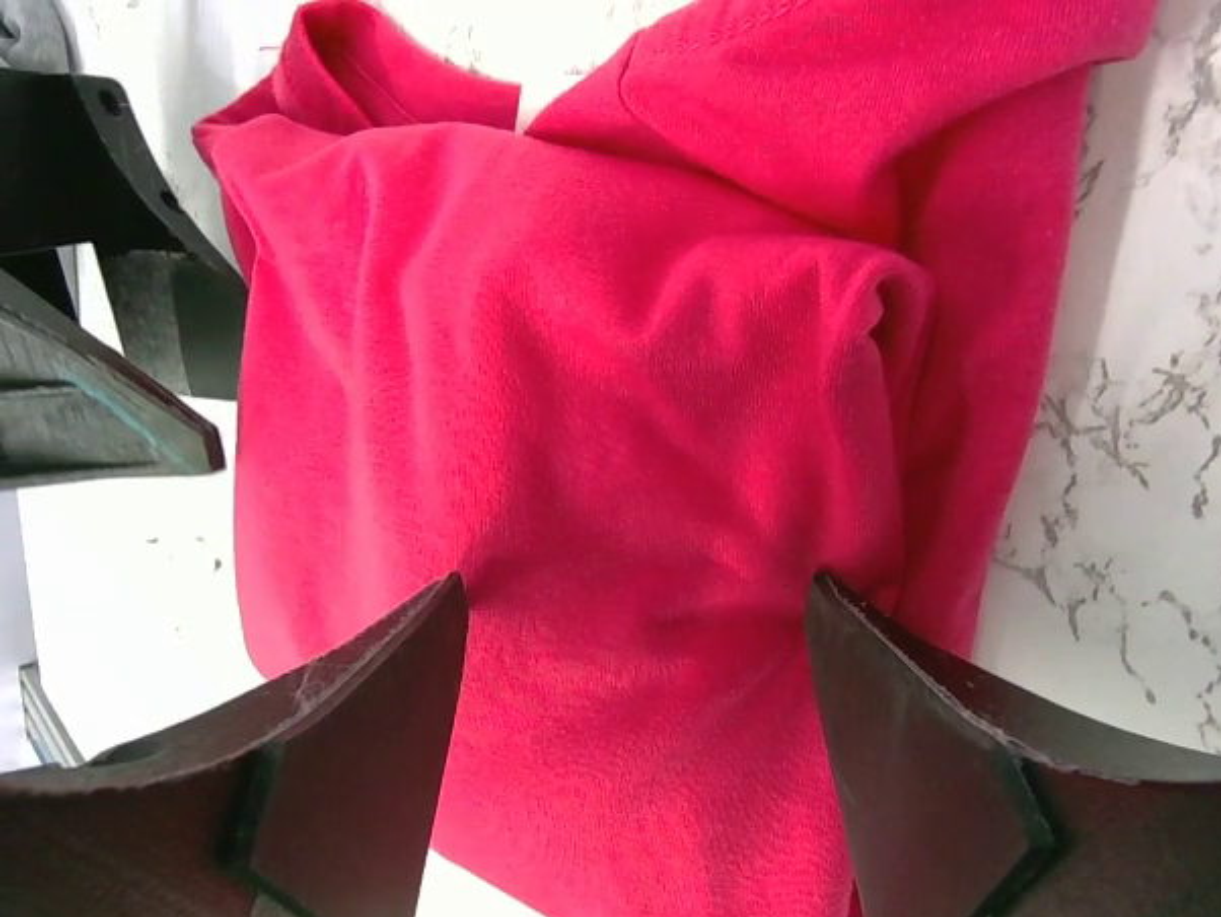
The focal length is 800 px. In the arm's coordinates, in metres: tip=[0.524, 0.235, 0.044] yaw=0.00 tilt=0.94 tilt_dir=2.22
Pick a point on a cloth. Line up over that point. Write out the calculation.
Cloth: at (674, 349)
Where the gripper would land: (635, 599)
Gap right in the picture ≈ 0.013 m
Gap up in the picture ≈ 0.046 m
Picture right, in the arm's axes = (cos(yaw), sin(yaw)) = (cos(0.00), sin(0.00)) = (1.000, 0.000)
Picture up, in the arm's axes = (-sin(yaw), cos(yaw)) = (0.000, 1.000)
Move = gap right × picture right + gap up × picture up = 0.013 × (1.000, 0.000) + 0.046 × (0.000, 1.000) = (0.013, 0.046) m
New position = tip + move = (0.524, 0.235) + (0.013, 0.046) = (0.537, 0.281) m
Length of the move = √(0.013² + 0.046²) = 0.048 m
Already lined up (within 0.02 m)? 0.048 ≥ 0.02, so no
